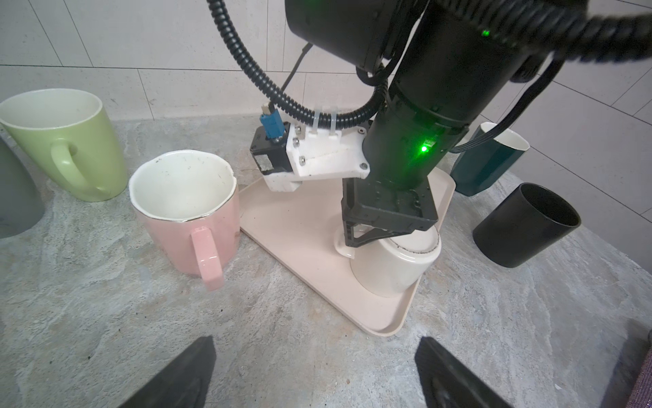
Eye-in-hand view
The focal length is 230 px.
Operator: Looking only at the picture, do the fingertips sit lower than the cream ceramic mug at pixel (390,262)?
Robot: yes
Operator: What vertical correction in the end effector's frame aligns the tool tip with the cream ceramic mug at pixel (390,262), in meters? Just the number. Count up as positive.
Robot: -0.061
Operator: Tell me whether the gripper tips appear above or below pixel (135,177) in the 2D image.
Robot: below
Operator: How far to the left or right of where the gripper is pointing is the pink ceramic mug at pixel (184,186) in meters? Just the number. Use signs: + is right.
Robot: -0.136
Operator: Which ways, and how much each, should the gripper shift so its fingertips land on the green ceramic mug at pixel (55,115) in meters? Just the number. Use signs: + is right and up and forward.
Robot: [-0.299, 0.066, 0.219]
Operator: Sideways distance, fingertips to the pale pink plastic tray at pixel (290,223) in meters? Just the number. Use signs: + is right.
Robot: -0.037
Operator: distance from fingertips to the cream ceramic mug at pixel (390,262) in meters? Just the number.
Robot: 0.161
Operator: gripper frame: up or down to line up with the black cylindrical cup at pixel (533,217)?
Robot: down
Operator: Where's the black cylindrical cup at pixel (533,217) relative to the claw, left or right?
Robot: right
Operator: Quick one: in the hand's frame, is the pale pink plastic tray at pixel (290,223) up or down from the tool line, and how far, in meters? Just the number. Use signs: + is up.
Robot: -0.071
